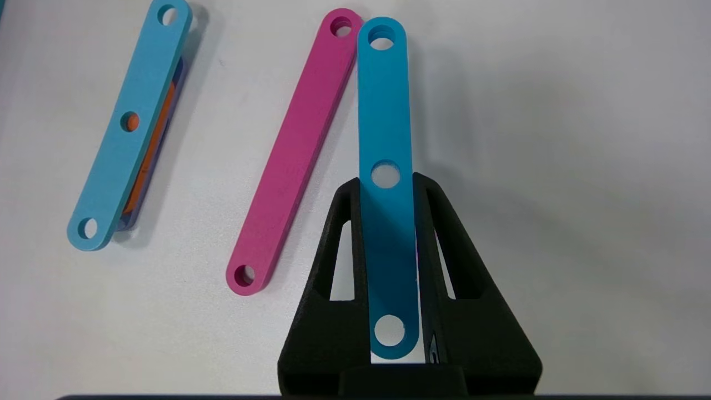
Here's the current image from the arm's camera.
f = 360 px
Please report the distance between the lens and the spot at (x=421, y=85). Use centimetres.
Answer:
15.2cm.
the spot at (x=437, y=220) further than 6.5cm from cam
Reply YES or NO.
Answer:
YES.
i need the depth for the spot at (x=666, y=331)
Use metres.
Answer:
0.132m.
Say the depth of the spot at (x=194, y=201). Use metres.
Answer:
0.163m.
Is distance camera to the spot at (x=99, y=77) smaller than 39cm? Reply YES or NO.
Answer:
YES.
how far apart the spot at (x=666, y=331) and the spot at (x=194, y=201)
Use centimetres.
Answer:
19.6cm.
